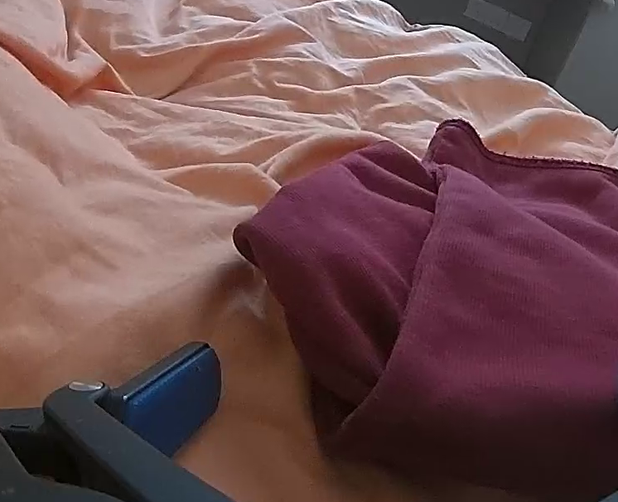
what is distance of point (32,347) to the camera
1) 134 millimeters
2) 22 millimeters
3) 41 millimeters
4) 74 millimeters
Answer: 1) 134 millimeters
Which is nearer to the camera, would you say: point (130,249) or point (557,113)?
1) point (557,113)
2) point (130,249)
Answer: 2) point (130,249)
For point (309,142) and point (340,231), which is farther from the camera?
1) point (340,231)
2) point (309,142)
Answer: 2) point (309,142)
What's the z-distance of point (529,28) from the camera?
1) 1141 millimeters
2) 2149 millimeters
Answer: 2) 2149 millimeters
